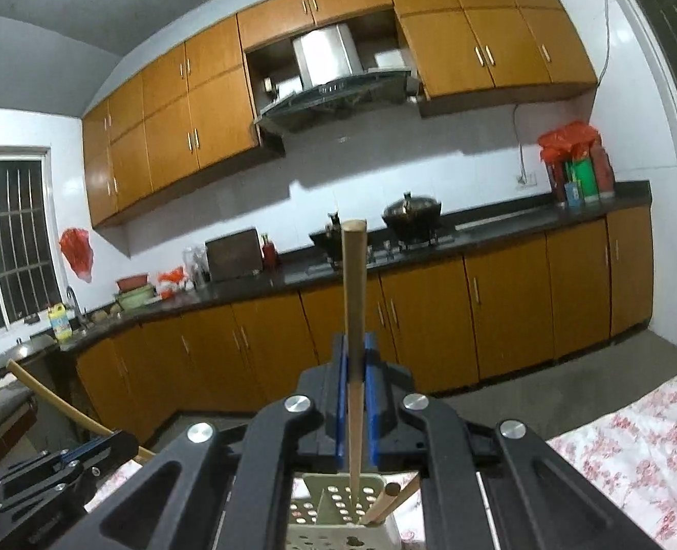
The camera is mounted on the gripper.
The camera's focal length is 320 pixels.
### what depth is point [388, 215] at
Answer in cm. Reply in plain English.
In this image, the depth of point [388, 215] is roughly 156.1 centimeters.

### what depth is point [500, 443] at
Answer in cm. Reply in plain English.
In this image, the depth of point [500, 443] is roughly 6.0 centimeters.

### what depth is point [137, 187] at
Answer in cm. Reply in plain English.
In this image, the depth of point [137, 187] is roughly 176.5 centimeters.

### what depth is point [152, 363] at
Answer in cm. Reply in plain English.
In this image, the depth of point [152, 363] is roughly 174.7 centimeters.

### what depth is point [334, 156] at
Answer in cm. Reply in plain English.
In this image, the depth of point [334, 156] is roughly 186.6 centimeters.

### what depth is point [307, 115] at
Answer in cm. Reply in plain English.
In this image, the depth of point [307, 115] is roughly 160.3 centimeters.

